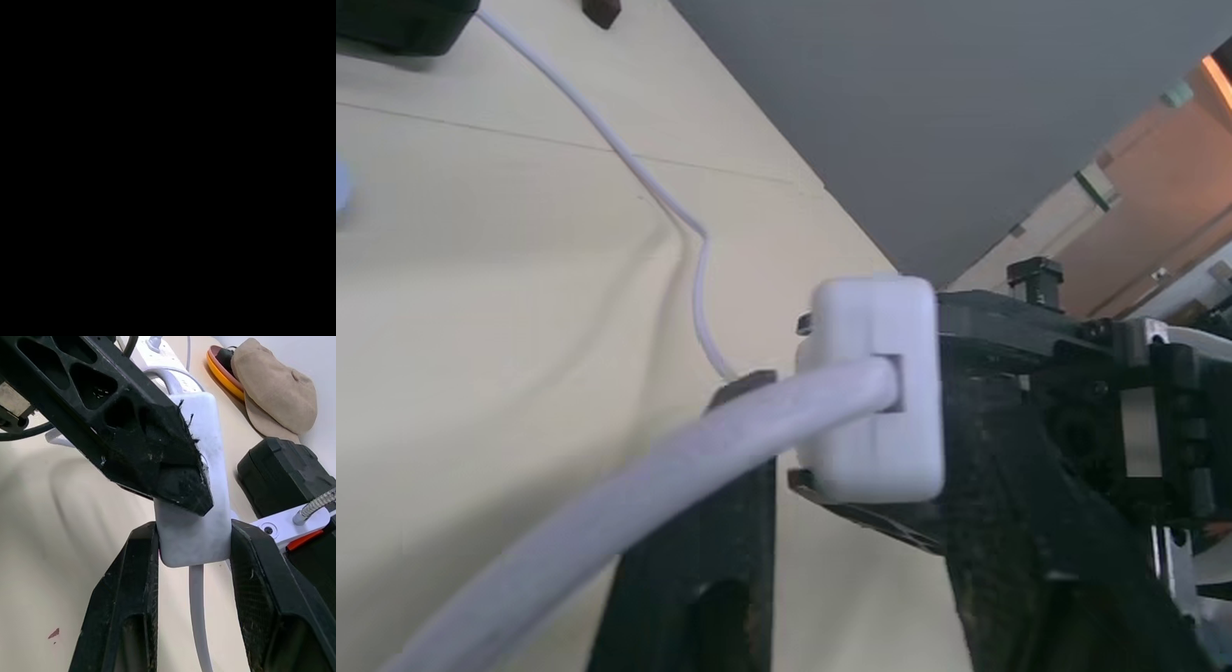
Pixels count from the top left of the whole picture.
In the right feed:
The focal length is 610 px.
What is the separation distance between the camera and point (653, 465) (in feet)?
0.23

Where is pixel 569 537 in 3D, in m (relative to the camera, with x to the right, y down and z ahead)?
(-0.023, 0.022, 0.065)

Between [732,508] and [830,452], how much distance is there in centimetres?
1.3

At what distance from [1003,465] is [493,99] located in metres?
0.31

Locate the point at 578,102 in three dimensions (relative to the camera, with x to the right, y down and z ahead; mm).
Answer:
(-121, -138, 361)

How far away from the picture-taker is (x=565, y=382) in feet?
0.71

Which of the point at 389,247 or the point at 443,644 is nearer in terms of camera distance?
the point at 443,644

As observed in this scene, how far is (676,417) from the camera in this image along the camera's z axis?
0.808ft

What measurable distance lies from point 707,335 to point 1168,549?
0.21m

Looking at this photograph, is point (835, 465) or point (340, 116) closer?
point (835, 465)

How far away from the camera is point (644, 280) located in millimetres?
294

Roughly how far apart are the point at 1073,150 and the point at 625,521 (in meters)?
0.83

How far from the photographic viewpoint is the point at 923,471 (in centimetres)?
7.2

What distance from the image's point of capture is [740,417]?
67 mm

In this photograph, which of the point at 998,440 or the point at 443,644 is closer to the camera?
the point at 443,644

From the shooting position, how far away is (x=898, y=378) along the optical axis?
0.242 ft

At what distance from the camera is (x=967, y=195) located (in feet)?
2.60

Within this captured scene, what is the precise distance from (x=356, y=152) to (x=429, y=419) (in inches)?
4.42

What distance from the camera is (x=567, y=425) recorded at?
20.4cm

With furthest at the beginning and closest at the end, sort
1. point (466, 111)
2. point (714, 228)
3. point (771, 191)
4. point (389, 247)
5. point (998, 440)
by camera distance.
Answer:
point (771, 191), point (714, 228), point (466, 111), point (389, 247), point (998, 440)

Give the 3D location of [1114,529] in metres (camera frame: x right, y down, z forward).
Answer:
(0.039, 0.023, 0.071)

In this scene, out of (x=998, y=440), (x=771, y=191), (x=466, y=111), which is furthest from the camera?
(x=771, y=191)

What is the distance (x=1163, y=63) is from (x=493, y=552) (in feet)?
2.77
